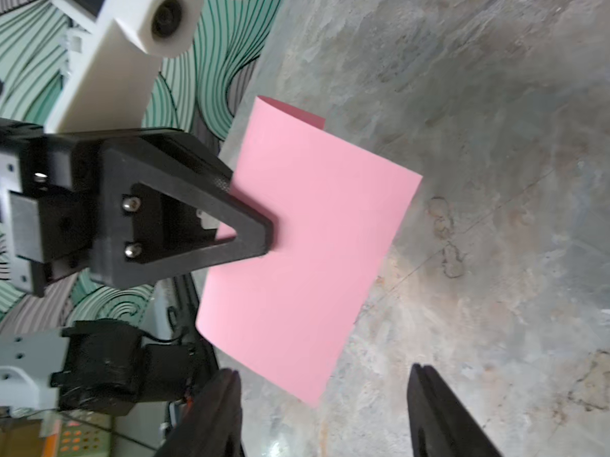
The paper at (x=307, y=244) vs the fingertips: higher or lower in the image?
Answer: higher
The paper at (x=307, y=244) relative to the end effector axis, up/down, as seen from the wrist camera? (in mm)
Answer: 3 mm up
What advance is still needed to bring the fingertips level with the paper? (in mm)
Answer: 68 mm
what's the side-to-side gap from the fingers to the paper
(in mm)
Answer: 6 mm left
